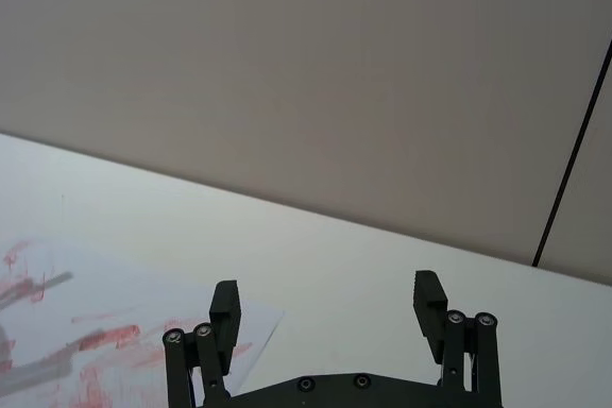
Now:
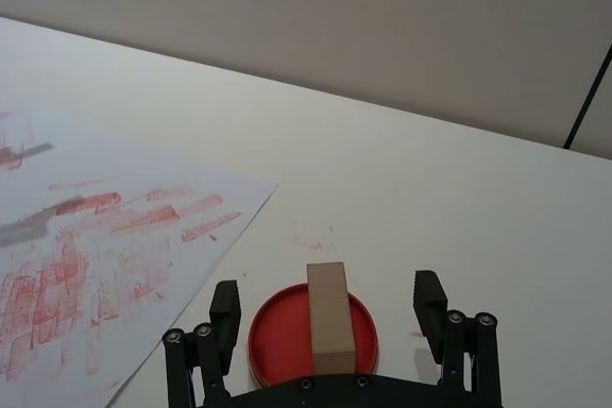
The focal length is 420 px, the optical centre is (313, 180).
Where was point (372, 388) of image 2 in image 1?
on the gripper
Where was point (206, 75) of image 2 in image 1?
[211, 198]
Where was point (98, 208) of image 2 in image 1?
[119, 342]
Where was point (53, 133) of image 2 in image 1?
[72, 261]
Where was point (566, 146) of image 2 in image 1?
[534, 264]
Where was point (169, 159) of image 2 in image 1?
[182, 288]
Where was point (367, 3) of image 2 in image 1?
[355, 144]
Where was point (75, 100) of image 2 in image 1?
[91, 226]
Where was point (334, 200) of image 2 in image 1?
[335, 326]
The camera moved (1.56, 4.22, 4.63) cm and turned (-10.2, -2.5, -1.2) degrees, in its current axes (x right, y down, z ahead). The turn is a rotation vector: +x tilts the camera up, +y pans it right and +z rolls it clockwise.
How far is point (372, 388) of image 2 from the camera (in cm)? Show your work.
Same point in image 1: it moves with the camera, so can't triangulate
Depth by eye ≈ 10.8 cm
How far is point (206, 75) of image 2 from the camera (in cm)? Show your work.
Same point in image 1: (211, 198)
Lens distortion: small
With the camera's turn undone = (211, 198) rotated by (10.2, 2.5, 1.2) degrees = (230, 121)
Shift in y = 121 - 75 = 46 px
Pixels from centre = 121 - 180 = -59 px
Depth = (focal length * move down - pixels from centre * move ahead) / shift = (420 * 4.22 - (-59) * 4.63) / 46 = (1772.4 - (-273.17)) / 46 = 2045.57 / 46 = 44.5 cm
